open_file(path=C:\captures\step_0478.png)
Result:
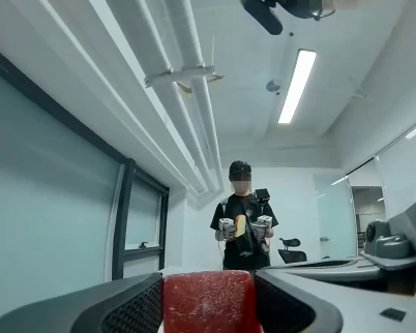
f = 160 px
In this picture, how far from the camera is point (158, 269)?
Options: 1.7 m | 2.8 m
1.7 m
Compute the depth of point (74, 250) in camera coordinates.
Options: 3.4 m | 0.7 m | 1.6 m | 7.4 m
0.7 m
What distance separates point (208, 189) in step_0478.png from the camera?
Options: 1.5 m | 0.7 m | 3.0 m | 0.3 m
3.0 m
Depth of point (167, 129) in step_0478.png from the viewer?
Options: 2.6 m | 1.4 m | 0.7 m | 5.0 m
1.4 m
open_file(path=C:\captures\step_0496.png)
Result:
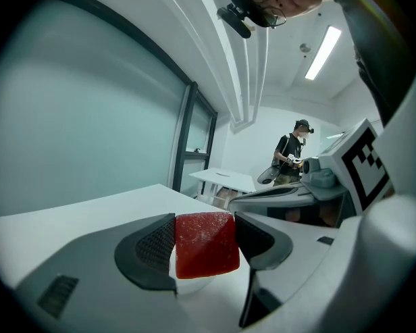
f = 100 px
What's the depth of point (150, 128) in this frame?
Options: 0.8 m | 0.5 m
0.8 m
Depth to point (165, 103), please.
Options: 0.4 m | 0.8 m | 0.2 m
0.8 m
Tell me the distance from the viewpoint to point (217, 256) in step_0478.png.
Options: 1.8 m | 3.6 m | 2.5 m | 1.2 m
2.5 m
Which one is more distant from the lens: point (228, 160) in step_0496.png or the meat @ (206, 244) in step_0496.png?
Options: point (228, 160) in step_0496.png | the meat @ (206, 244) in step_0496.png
point (228, 160) in step_0496.png
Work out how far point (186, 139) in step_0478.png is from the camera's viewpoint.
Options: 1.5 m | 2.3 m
1.5 m
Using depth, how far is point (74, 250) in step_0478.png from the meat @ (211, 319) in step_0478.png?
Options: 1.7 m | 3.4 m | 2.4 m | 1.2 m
1.2 m
